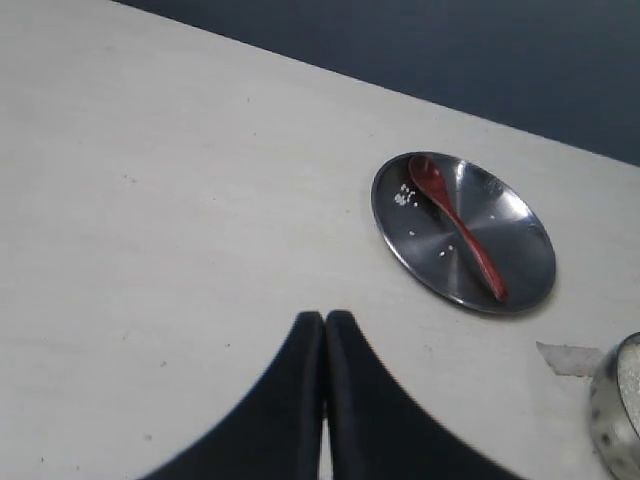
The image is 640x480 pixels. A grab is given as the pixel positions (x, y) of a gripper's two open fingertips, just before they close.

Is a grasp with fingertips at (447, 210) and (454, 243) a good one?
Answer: No

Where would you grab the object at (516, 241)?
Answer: [[433, 227], [467, 225]]

